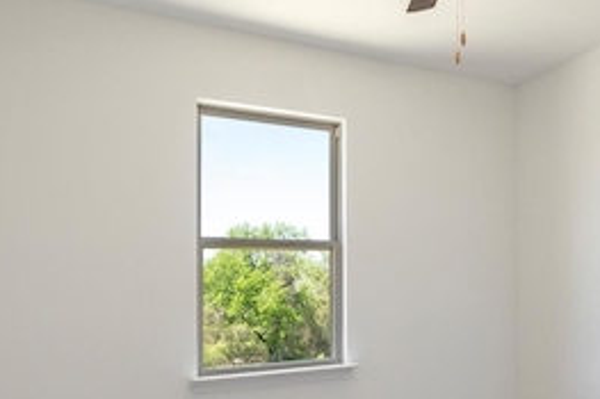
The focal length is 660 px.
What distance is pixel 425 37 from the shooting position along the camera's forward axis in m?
3.70

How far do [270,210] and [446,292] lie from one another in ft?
4.02

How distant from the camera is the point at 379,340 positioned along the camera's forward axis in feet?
12.3

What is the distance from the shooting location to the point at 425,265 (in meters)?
3.96

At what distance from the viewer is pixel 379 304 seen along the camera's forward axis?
3783 mm

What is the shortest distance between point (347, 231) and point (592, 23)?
1731 mm

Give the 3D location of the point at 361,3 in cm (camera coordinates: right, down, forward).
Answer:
(32, -91, 332)

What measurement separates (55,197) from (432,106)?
2.22 meters

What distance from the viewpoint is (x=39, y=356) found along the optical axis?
9.73 ft

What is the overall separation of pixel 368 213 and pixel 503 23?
1237mm

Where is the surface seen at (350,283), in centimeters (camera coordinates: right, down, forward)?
(30, 49, 371)

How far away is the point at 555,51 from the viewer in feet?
12.8

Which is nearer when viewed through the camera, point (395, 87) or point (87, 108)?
point (87, 108)

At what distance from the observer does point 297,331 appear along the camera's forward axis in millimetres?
3625

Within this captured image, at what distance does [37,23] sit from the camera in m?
3.21

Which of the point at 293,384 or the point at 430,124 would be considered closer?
the point at 293,384

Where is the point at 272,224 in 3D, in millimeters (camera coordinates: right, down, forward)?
(-128, 151, 3638)

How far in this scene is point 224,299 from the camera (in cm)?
346

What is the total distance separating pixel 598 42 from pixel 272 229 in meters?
2.17

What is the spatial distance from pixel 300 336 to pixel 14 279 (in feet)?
4.64

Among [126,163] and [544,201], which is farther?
[544,201]
